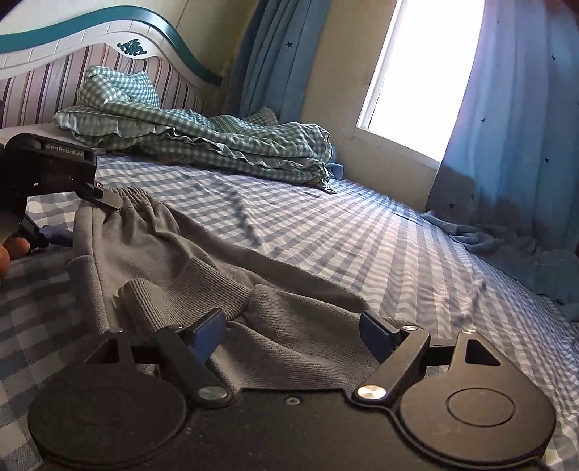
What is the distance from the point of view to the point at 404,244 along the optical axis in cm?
61.6

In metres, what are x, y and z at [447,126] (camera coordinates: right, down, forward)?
(0.791, -0.636, 1.122)

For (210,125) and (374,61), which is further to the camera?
(374,61)

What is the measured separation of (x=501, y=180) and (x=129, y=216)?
1.489m

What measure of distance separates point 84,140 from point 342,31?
4.561 ft

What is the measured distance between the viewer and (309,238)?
1.523 ft

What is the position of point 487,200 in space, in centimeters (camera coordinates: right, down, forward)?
(98.2, -25.4, 109.3)

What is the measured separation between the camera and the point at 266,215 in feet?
1.641

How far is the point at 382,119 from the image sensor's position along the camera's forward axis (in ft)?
4.132

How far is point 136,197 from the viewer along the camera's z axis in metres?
0.256

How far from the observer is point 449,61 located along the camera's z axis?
100.1 cm

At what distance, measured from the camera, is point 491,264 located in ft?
2.658

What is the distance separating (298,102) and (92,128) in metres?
1.087

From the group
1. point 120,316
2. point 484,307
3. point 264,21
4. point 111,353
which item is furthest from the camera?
point 264,21

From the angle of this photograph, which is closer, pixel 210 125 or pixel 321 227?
pixel 321 227

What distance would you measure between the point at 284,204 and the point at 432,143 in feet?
3.384

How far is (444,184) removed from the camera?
1.160m

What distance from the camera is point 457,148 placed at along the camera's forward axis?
3.564 feet

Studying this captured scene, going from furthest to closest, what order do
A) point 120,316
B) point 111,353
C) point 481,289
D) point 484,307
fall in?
point 481,289
point 484,307
point 120,316
point 111,353

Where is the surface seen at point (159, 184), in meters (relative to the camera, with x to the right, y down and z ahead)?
(-0.268, -0.132, 0.482)

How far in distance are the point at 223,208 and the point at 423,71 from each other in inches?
53.18

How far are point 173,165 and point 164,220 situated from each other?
1.508ft

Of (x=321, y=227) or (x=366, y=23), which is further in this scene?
(x=366, y=23)
